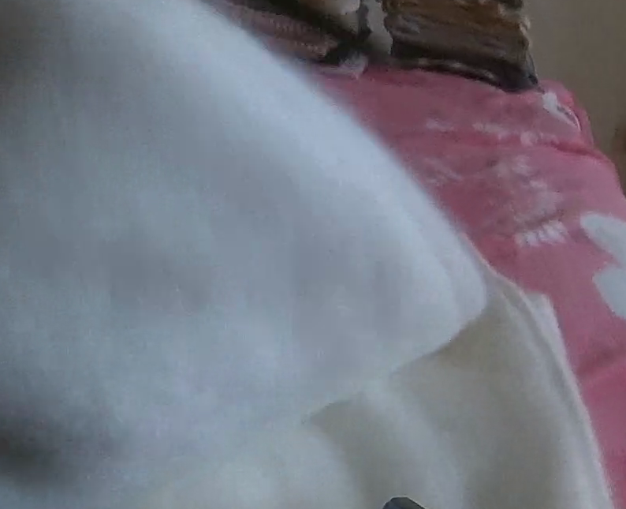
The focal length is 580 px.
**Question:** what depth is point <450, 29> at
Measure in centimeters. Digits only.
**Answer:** 90.0

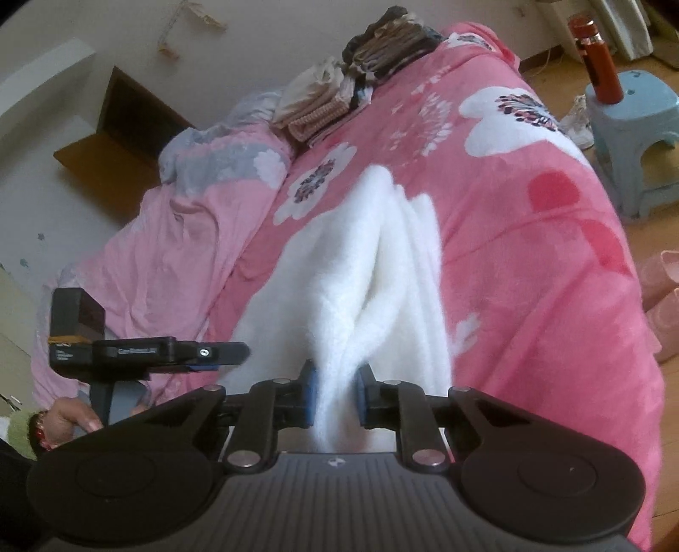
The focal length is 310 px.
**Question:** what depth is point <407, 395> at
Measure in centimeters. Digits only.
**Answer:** 8.8

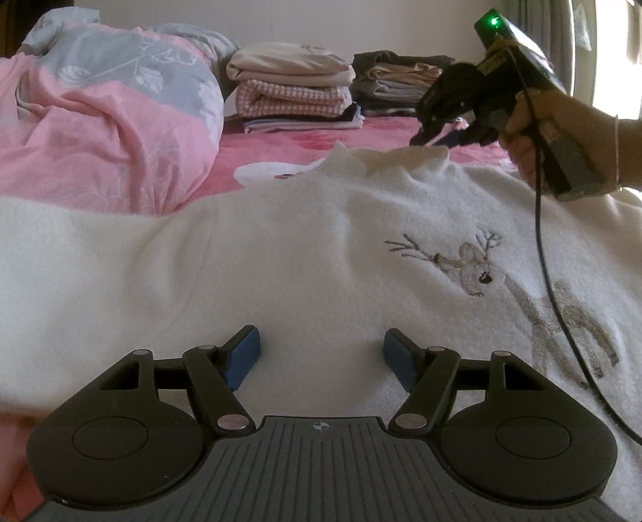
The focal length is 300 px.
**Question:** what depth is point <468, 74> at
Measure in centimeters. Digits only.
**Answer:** 21.1

